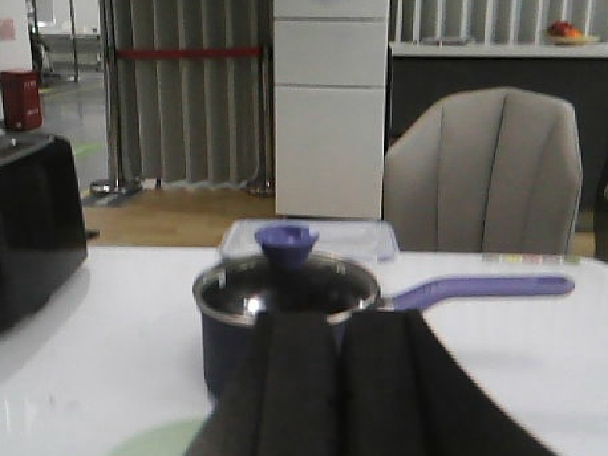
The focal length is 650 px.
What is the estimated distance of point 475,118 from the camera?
5.197 ft

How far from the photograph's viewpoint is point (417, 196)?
63.15 inches

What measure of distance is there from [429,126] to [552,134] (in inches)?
11.52

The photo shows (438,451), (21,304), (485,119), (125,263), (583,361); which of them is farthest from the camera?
(485,119)

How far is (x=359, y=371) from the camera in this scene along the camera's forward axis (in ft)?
0.33

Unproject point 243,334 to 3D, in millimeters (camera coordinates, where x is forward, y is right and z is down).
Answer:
(539, -49, 86)

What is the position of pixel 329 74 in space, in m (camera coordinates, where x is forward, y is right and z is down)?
(3.257, 0.130, -0.775)

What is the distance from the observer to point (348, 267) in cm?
62.9

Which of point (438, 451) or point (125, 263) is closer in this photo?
point (438, 451)

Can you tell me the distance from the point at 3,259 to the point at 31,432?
20.4 cm

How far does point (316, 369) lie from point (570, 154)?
1449 millimetres

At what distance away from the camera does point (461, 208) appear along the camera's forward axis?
161.0cm

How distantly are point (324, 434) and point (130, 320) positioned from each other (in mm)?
695

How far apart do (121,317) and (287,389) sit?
0.69 meters

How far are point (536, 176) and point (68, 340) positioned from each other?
112.2 centimetres

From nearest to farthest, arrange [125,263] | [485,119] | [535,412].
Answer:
[535,412] < [125,263] < [485,119]

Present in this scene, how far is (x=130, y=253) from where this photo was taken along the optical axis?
935mm

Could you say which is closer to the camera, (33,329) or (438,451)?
(438,451)

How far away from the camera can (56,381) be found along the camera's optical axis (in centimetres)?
62.8

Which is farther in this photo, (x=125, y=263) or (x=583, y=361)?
(x=125, y=263)

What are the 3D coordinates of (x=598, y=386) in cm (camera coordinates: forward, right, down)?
(61.2, 27.2, 14.6)

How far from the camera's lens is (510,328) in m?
0.72

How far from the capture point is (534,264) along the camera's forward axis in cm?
89.3
